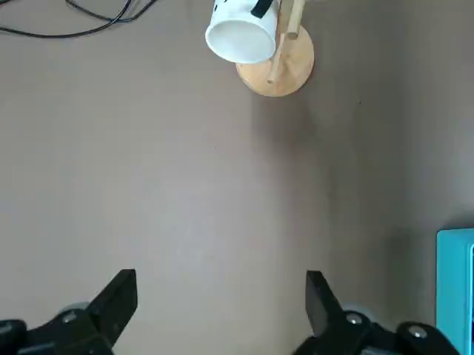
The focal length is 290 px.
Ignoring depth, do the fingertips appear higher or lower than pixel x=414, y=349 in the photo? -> higher
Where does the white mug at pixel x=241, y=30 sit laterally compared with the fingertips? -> right: 0.3 inches
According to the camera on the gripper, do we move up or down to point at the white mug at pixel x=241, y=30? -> up
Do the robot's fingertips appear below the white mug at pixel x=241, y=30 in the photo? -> yes
